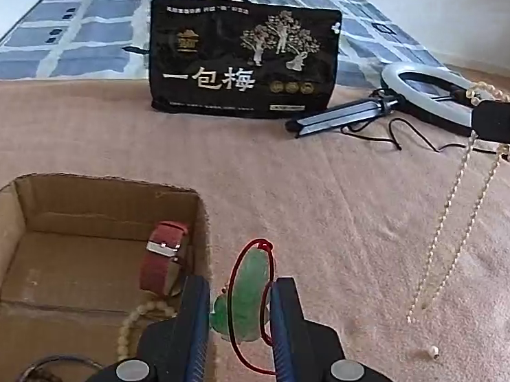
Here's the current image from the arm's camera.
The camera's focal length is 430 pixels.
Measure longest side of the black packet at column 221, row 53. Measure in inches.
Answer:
9.3
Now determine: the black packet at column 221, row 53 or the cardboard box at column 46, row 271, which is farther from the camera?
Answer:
black packet
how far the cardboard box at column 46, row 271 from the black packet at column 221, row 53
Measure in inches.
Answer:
12.9
